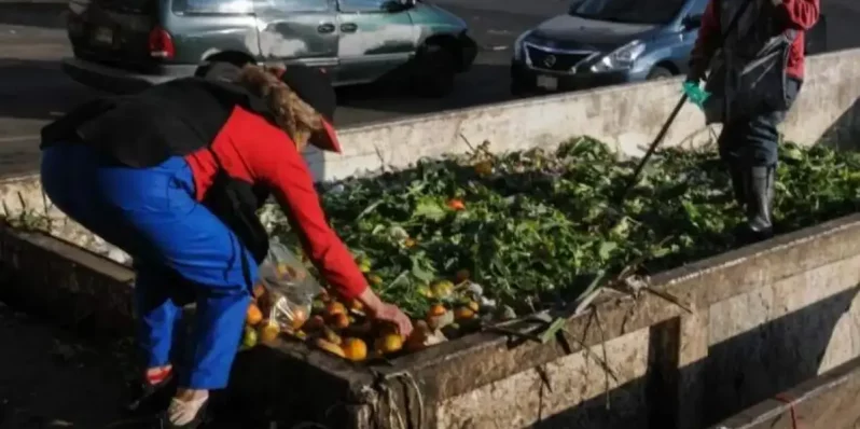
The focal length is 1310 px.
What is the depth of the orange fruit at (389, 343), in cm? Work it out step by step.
Edges: (376, 343), (403, 343)
Physical size ~ 10.1 cm
Apparent size = 403 - 376 = 27 px
Distance from the camera = focal length * physical size / apparent size = 1310 * 10.1 / 27 = 490.0 cm
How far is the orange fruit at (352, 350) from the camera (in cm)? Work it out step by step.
Edges: (342, 349), (367, 349)
Physical size ~ 9.4 cm
Apparent size = 367 - 342 = 25 px
Distance from the camera = focal length * physical size / apparent size = 1310 * 9.4 / 25 = 492.6 cm
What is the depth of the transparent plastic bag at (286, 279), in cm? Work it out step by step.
Edges: (283, 244), (283, 331)
Physical size ~ 35.9 cm
Apparent size = 331 - 244 = 87 px
Distance from the camera = focal length * physical size / apparent size = 1310 * 35.9 / 87 = 540.6 cm
